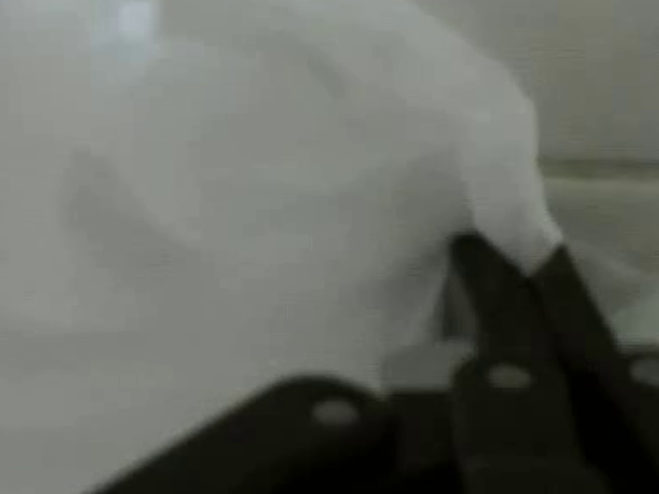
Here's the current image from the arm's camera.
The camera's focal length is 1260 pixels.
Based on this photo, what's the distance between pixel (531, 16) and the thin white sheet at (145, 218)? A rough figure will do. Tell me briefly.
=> Straight line: 56mm.
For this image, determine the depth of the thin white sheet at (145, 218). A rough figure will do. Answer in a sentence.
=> I'd say 162mm.
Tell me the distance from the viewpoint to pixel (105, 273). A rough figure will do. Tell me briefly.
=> About 165mm.
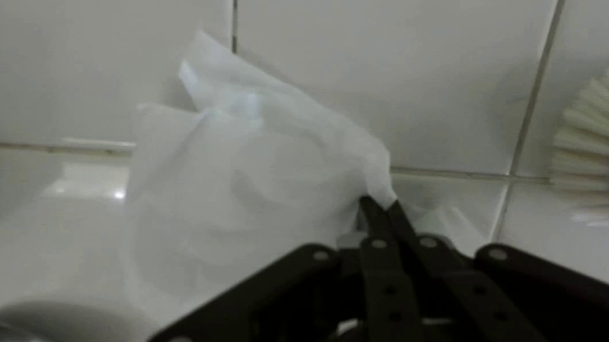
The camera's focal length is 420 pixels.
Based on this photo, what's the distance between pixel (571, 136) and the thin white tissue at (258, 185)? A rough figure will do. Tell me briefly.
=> Straight line: 120mm.
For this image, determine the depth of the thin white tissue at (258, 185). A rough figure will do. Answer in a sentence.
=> I'd say 161mm.
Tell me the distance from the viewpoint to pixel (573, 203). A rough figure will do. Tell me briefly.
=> About 171mm.
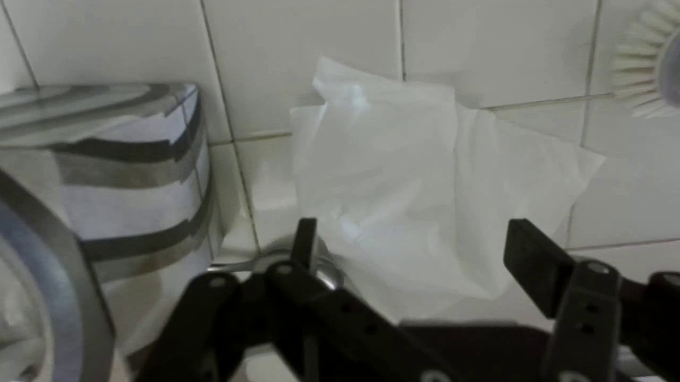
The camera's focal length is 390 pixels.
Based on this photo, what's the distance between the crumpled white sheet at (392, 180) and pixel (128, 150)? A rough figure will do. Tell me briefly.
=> Straight line: 159mm.
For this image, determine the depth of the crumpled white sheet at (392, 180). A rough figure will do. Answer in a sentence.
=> I'd say 261mm.
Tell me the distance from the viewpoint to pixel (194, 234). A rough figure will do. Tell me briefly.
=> About 221mm.
